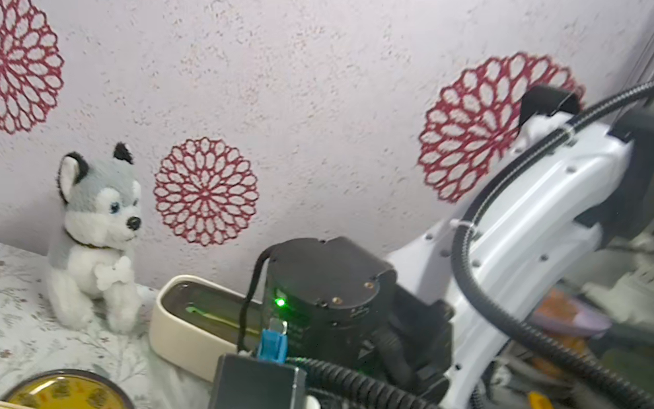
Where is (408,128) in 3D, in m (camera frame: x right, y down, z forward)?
(0.105, -0.100, 0.703)

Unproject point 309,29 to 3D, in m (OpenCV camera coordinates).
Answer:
(-0.031, -0.225, 0.643)

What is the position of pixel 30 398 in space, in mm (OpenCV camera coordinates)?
(-318, 198, 407)

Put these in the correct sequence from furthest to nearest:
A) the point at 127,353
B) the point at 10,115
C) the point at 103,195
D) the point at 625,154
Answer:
the point at 10,115, the point at 127,353, the point at 103,195, the point at 625,154

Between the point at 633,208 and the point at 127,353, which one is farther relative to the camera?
the point at 127,353

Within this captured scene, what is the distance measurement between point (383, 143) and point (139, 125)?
0.368m

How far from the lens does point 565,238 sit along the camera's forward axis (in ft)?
1.235

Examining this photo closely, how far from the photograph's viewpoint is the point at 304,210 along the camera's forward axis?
724mm

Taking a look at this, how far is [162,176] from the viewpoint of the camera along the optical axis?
0.678 m

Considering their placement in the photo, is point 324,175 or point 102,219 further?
point 324,175

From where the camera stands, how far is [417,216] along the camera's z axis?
748 millimetres

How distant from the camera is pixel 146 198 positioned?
0.686 meters

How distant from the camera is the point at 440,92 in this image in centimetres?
69.2

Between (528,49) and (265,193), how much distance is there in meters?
0.386

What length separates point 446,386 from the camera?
0.285 metres

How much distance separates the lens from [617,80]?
0.718 m

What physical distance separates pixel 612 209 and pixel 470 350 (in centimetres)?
15.4

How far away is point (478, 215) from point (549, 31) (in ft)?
1.434

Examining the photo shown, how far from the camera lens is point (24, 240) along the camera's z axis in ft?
2.240

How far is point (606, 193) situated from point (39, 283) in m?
0.670

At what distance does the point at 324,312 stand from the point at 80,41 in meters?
0.594

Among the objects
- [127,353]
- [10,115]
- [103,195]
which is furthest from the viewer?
[10,115]
